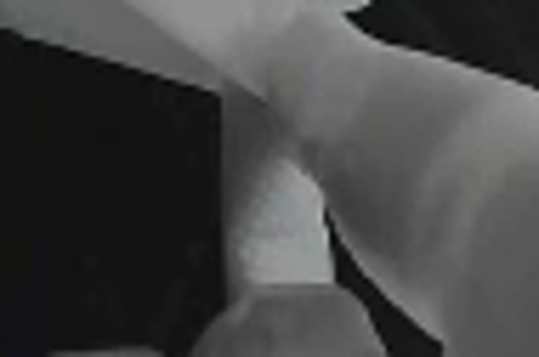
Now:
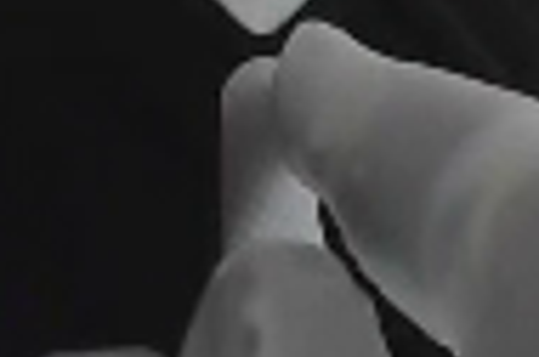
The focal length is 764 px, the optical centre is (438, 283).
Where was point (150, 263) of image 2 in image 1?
[113, 276]
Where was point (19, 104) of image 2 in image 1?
out of view
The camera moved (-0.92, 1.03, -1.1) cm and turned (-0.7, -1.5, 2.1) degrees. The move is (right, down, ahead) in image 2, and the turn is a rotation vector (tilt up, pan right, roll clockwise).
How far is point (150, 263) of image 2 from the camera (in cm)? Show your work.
In image 1: (113, 276)
Lens distortion: too large to triangulate
Depth ≈ 57.4 cm
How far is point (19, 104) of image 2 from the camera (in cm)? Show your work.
In image 1: out of view, so can't triangulate
Depth ≈ 52.6 cm
